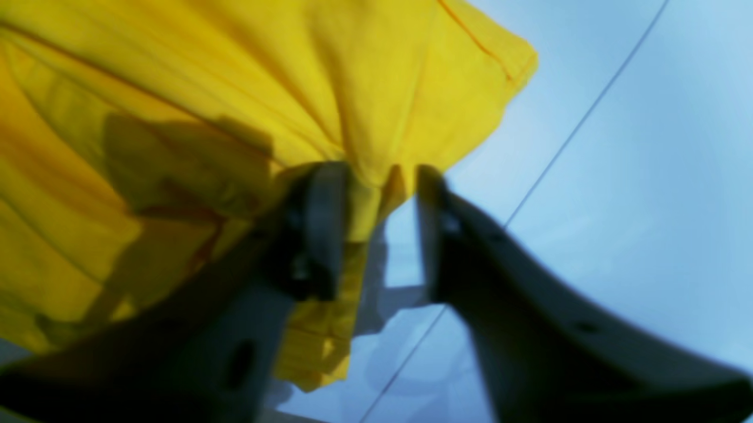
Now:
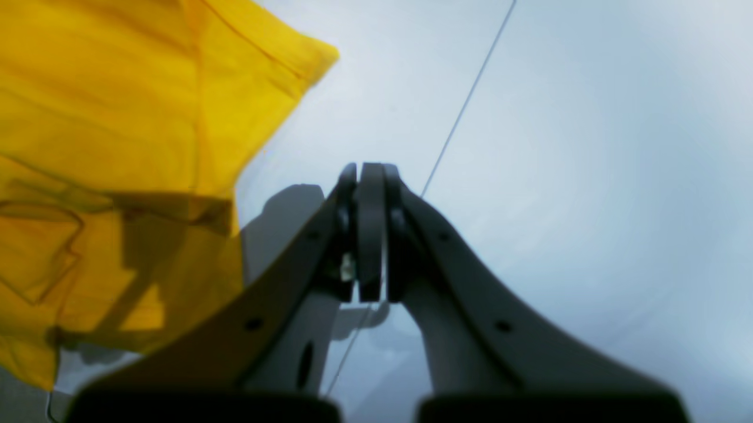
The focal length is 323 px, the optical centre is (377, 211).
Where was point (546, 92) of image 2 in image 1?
[711, 73]
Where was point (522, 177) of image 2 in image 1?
[653, 180]
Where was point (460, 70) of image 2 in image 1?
[617, 28]
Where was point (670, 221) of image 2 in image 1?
out of view
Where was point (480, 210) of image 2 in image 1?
[594, 213]
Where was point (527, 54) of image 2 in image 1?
[704, 18]
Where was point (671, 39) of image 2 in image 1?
out of view
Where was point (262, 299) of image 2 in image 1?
on the gripper
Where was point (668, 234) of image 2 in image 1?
out of view
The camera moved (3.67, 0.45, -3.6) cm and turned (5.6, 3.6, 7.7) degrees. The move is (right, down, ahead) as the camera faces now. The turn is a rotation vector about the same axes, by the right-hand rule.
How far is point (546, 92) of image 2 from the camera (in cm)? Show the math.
Match in image 1: (711, 73)
Lens distortion: too large to triangulate
Depth ≈ 21.2 cm
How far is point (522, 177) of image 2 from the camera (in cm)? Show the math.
Match in image 1: (653, 180)
Lens distortion: small
Without the rotation = (653, 180) rotated by (-5.6, -3.6, -7.7) degrees = (613, 179)
Disparity in x = 613 - 522 = 91 px
Pixels from centre = 613 - 377 = 236 px
Depth = (focal length × move right - pixels from centre × move ahead) / disparity = (323 × 3.67 - 236 × (-3.6)) / 91 = (1185.41 - (-849.6)) / 91 = 2035.01 / 91 = 22.4 cm
